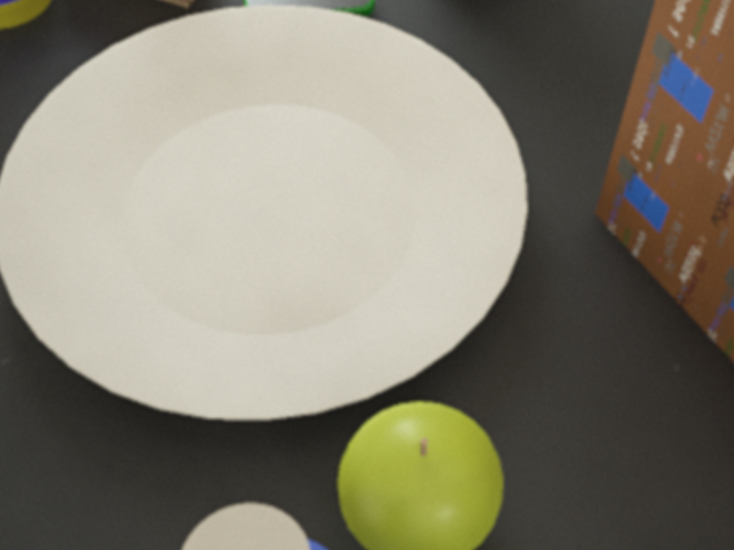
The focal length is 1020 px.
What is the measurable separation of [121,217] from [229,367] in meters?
0.10

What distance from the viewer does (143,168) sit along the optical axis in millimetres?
503

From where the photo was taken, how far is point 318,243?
0.48 meters

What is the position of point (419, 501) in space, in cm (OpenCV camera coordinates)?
(1.8, 7.9, 35.3)

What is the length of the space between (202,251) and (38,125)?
10.0 cm

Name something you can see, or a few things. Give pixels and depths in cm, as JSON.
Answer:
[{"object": "plate", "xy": [259, 211], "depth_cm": 48.8}]

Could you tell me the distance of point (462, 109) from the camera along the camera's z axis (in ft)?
1.65

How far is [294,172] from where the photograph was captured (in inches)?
19.73

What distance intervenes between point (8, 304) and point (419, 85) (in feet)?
0.72

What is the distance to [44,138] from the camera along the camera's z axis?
0.49 meters

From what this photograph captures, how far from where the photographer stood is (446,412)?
0.38 m

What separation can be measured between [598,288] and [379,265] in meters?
0.10

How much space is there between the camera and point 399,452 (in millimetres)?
360

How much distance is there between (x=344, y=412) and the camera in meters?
0.43

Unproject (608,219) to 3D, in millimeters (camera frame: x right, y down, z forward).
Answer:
(116, -26, 481)
